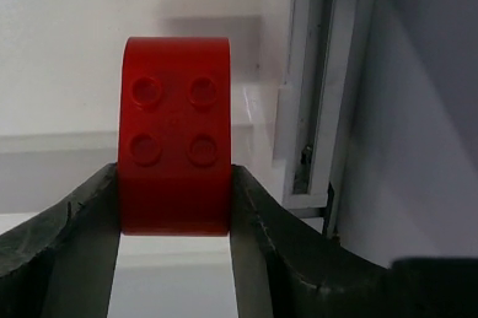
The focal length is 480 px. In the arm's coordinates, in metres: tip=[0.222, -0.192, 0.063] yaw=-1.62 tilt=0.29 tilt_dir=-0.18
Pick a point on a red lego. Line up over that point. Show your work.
Red lego: at (176, 130)
Spot straight below the gripper: (174, 175)
Error right in the image ≈ 0.001 m
Error up in the image ≈ 0.018 m
Image right, in the arm's axes = (cos(yaw), sin(yaw)) = (cos(-1.62), sin(-1.62)) = (-0.049, -0.999)
Image up, in the arm's axes = (-sin(yaw), cos(yaw)) = (0.999, -0.049)
Move = error right * image right + error up * image up = 0.001 * (-0.049, -0.999) + 0.018 * (0.999, -0.049) = (0.018, -0.002) m
Goal = tip + move = (0.222, -0.192) + (0.018, -0.002) = (0.240, -0.194) m
Distance to move = sqrt(0.018^2 + (-0.002)^2) = 0.018 m
Lined up before the move (within 0.02 m)? 0.018 < 0.02, so yes
